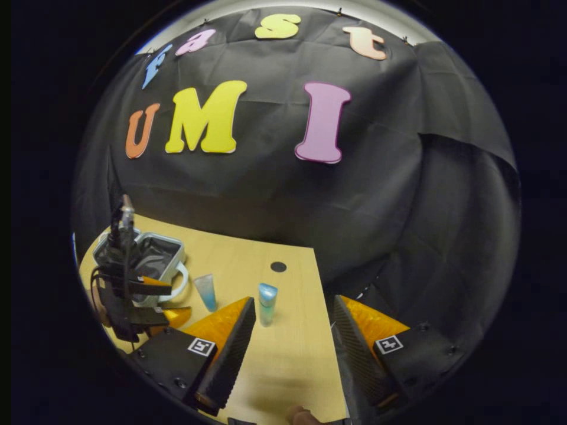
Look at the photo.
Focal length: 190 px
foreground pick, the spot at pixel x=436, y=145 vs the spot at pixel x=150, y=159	The spot at pixel x=436, y=145
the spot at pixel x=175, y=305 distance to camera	42 cm
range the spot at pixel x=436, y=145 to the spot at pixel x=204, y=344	94 cm
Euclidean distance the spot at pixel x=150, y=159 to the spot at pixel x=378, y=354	95 cm
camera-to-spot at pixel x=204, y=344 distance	6 cm
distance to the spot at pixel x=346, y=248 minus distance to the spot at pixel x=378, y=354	77 cm
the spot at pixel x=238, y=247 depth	74 cm
